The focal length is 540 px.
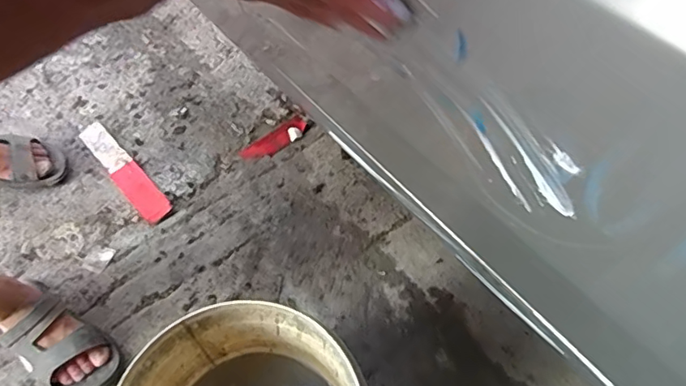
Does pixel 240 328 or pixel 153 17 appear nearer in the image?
pixel 240 328

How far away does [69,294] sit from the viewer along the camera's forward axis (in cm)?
87.4

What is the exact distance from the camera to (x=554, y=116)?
27.5cm

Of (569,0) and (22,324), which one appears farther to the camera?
(22,324)

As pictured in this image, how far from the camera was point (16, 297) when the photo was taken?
0.768 m

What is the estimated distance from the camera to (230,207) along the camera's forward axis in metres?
0.986

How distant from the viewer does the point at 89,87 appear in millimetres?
1161

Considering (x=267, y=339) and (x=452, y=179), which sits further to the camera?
(x=267, y=339)

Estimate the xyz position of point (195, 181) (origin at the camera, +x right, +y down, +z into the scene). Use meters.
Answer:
(-0.278, -0.022, 1.011)

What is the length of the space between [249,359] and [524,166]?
1.719 ft

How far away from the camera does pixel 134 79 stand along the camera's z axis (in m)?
1.171

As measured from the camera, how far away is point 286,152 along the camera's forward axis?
3.432ft

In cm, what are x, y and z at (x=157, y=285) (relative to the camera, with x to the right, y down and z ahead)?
(-30.7, 15.3, 88.9)

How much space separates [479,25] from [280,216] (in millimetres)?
730

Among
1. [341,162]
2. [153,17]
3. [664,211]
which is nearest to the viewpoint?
[664,211]

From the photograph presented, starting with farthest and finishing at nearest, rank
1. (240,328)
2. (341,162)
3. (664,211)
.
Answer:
(341,162), (240,328), (664,211)

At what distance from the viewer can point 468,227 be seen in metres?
0.459

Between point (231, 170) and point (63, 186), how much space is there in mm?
311

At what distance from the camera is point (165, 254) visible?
36.24 inches

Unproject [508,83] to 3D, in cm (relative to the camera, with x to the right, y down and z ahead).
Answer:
(8.9, -5.9, 28.8)

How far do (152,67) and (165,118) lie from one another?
0.169 m

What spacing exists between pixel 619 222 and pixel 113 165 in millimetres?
947

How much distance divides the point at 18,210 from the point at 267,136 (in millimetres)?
473
